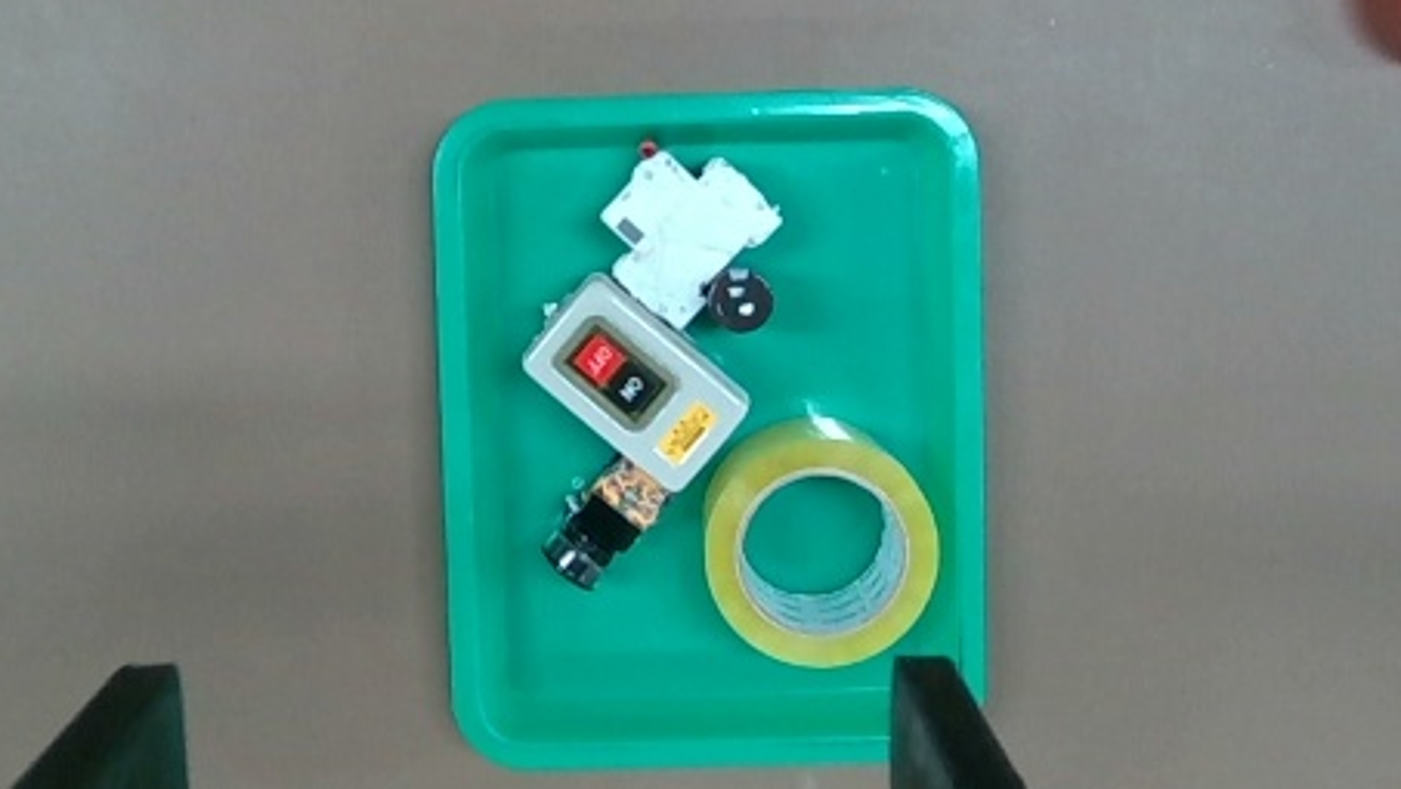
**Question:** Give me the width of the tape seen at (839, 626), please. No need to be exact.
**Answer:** 110 millimetres

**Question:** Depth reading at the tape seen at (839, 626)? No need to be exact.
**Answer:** 577 millimetres

